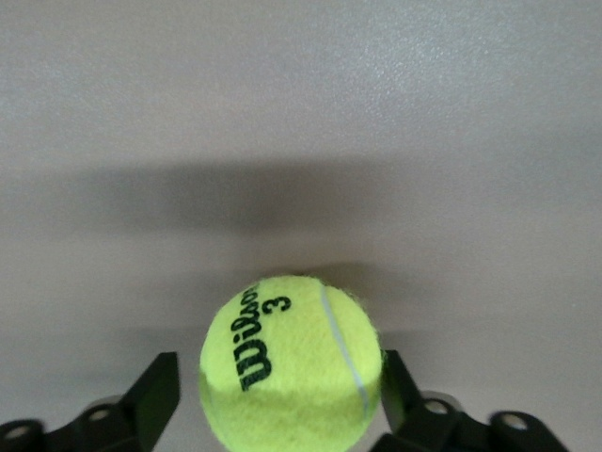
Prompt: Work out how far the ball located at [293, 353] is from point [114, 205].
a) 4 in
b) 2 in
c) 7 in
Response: a) 4 in

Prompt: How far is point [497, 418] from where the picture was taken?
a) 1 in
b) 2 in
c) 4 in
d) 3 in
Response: c) 4 in

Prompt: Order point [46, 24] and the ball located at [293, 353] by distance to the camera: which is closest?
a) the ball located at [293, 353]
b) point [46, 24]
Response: a) the ball located at [293, 353]

